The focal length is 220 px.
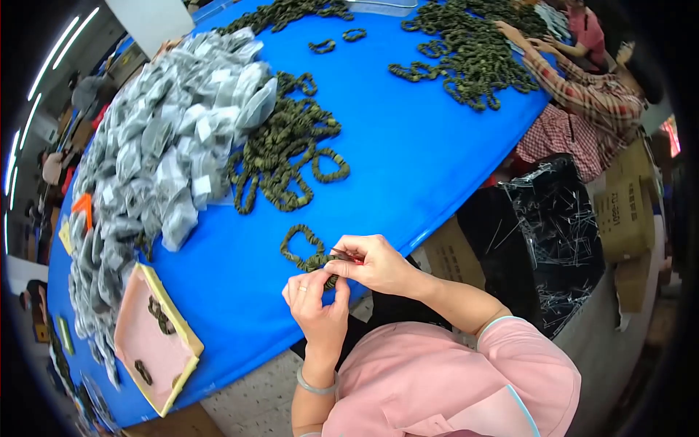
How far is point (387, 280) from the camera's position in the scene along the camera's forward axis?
26.7cm

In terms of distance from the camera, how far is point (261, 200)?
1.272ft

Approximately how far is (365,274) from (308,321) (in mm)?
94

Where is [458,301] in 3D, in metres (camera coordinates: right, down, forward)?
(0.158, 0.115, 0.277)

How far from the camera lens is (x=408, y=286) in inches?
10.57

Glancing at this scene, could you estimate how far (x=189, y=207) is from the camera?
350 millimetres

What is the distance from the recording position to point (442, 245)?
833mm

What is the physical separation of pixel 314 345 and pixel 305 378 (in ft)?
0.255

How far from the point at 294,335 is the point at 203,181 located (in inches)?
13.28

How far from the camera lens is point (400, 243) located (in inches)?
14.51

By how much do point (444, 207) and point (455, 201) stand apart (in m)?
0.028

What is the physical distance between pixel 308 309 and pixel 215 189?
29.0 cm

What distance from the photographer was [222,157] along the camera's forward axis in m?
0.376

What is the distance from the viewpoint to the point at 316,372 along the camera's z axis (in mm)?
273

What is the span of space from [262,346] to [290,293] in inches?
6.05

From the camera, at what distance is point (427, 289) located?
272 millimetres

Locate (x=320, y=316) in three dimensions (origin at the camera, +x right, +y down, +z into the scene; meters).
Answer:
(-0.033, 0.118, 0.258)

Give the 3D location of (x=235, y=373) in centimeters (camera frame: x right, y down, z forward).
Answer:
(-22.0, 29.9, 32.2)
